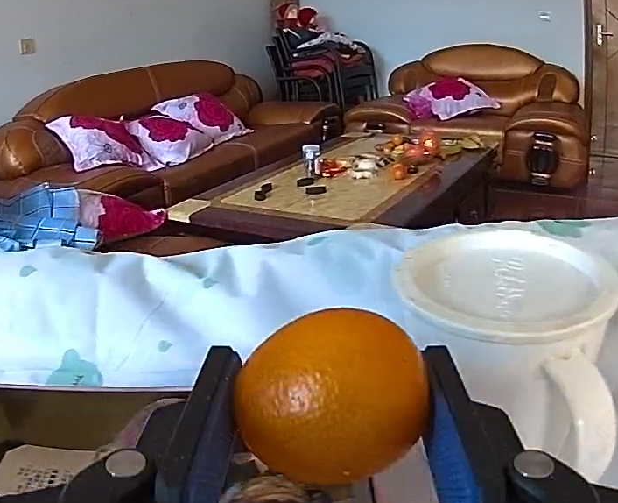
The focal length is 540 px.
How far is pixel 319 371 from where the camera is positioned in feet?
0.32

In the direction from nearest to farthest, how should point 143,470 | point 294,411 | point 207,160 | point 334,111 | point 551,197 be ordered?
point 143,470
point 294,411
point 207,160
point 551,197
point 334,111

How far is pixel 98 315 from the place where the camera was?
32.5cm

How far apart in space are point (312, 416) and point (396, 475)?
0.17 m

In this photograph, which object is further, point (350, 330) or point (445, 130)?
point (445, 130)

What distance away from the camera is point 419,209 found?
158.4 cm

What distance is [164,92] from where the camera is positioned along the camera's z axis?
307.6cm

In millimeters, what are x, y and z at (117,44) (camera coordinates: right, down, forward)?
(-1212, -1283, 3050)

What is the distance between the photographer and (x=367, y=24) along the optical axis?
13.554 feet

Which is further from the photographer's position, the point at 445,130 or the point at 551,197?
the point at 551,197

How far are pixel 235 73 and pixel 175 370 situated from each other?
362.5cm

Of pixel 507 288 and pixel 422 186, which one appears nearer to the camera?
pixel 507 288

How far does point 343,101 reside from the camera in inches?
152.73

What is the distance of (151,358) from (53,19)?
3.01m

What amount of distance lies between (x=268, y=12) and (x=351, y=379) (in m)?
4.68

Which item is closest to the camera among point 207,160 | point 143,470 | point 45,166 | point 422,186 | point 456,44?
point 143,470

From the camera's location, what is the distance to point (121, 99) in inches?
111.32

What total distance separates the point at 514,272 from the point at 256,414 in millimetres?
165

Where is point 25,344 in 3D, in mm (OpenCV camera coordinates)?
(-189, 64, 321)

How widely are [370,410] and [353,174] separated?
1.84 m

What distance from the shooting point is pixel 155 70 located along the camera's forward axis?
309.9 cm

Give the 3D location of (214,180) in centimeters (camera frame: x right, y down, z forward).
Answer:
(-45.6, -33.5, 253.8)

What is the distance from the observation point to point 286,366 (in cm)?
10.0
